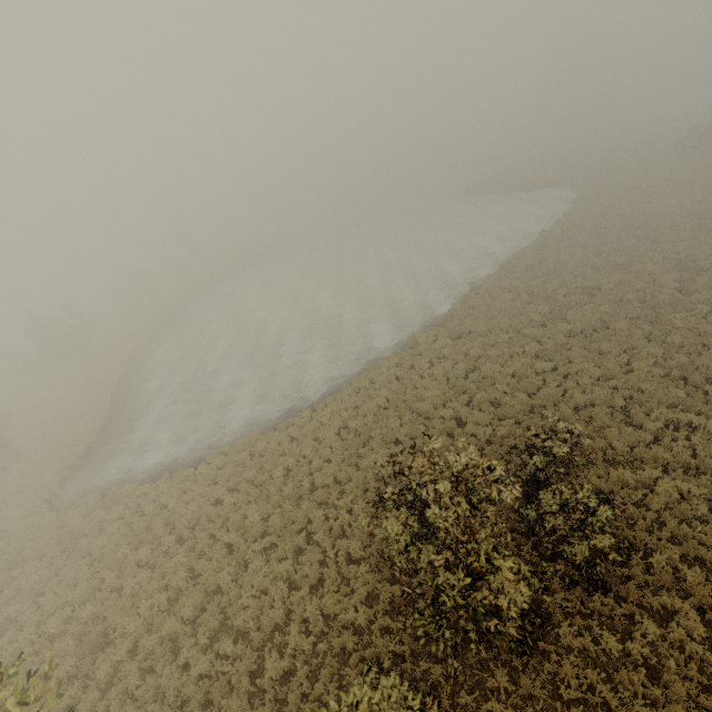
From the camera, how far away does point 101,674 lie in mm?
10297

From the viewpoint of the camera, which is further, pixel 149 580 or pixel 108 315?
pixel 108 315

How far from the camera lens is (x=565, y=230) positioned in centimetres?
2936

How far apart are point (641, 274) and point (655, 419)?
12074 mm

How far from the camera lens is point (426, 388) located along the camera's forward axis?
1736 centimetres

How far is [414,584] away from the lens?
7.65 meters

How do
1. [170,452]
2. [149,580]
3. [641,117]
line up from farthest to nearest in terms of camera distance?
1. [641,117]
2. [170,452]
3. [149,580]

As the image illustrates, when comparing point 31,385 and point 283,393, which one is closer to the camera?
point 283,393

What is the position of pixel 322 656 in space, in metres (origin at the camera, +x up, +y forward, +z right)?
(-8.05, 9.52, -0.91)

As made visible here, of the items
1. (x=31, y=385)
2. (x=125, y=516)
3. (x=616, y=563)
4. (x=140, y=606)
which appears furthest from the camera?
(x=31, y=385)

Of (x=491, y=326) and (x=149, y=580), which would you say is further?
(x=491, y=326)

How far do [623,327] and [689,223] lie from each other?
1513 centimetres

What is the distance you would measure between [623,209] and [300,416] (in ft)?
103

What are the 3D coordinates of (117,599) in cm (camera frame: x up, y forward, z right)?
(-862, 1262, -846)

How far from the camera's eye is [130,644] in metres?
11.1

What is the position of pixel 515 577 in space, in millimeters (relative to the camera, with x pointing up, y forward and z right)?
(-4707, 7551, 3386)
